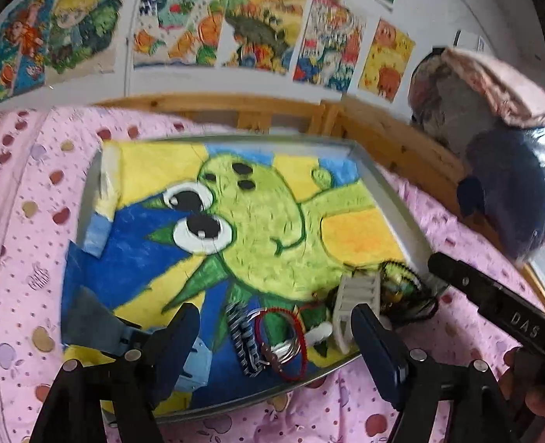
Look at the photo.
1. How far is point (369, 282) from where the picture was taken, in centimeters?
15.9 cm.
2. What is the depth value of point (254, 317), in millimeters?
177 mm.
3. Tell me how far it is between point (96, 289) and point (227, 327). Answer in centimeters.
10.8 cm.
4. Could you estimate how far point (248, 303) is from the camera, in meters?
0.183 m.
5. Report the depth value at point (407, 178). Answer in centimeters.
61.0 cm.
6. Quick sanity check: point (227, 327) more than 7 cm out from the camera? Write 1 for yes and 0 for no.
1
